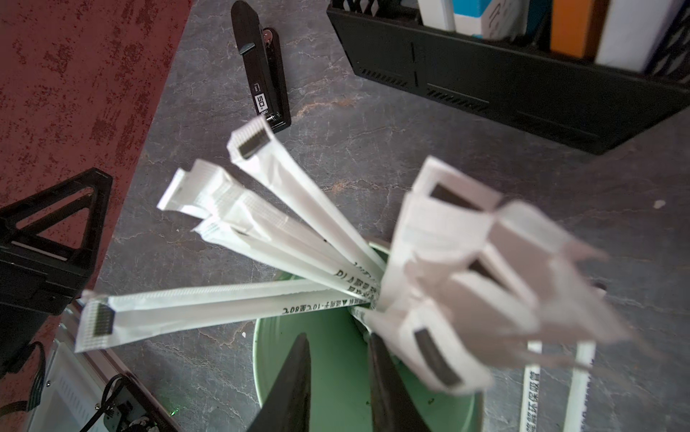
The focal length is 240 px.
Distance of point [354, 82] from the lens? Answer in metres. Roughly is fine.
0.30 m

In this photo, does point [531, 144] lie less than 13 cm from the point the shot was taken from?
no

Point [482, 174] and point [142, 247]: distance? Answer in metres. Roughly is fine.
0.50 m

